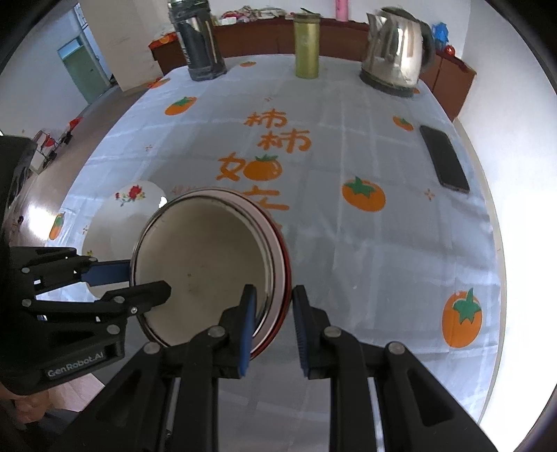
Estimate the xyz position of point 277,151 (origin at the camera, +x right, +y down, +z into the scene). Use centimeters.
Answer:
(0.9, -13.6, 31.6)

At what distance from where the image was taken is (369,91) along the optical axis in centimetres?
39.0

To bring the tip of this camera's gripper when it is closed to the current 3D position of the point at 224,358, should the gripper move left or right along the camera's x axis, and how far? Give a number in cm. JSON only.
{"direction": "left", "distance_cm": 1.9}

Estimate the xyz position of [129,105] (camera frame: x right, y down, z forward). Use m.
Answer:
(-2.254, -2.096, 2.310)

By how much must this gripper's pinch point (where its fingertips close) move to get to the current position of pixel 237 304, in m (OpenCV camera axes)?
(-0.028, 0.015, 0.030)

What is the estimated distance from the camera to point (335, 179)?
0.933 ft

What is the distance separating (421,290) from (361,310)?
0.280ft

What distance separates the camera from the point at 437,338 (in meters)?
0.181

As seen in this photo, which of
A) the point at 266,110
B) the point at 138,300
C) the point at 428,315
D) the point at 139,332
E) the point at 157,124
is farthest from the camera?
the point at 157,124

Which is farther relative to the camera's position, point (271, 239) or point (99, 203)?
point (99, 203)

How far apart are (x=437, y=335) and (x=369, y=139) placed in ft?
1.055

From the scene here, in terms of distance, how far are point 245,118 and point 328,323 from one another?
1.300 ft

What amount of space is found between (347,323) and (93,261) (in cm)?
24.7

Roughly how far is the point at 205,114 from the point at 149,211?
0.266 m

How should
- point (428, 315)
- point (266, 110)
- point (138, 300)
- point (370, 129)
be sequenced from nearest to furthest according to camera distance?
point (138, 300) → point (428, 315) → point (370, 129) → point (266, 110)

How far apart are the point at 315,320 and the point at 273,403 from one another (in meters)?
0.167

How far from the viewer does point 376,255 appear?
0.235m

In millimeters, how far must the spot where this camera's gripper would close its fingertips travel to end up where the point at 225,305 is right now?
52

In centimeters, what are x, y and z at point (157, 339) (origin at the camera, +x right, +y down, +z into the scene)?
(-8.3, 7.3, 12.5)

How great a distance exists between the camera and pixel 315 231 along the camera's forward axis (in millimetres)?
255

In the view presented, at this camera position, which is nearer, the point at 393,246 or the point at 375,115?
the point at 393,246

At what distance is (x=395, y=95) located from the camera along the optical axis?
15.09 inches

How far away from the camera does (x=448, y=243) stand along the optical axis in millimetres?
227

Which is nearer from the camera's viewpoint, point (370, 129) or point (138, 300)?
point (138, 300)

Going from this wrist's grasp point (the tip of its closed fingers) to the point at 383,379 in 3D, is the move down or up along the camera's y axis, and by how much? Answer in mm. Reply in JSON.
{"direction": "down", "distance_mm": 17}

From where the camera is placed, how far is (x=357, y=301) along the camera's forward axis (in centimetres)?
21.6

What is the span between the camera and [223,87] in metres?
0.446
